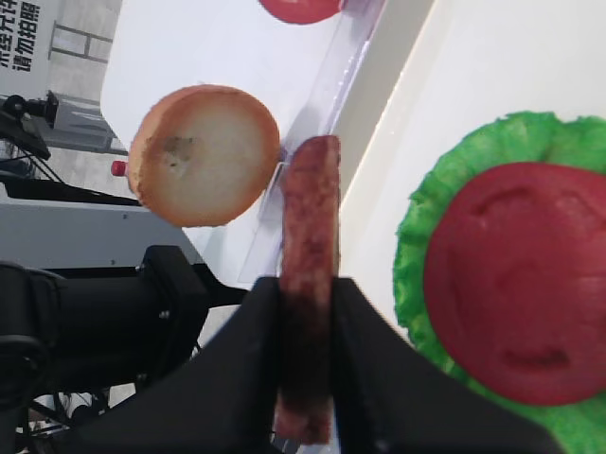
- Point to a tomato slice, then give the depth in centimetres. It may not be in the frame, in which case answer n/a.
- [516, 274], 16.3 cm
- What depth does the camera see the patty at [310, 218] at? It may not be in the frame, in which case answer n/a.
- 10.9 cm.
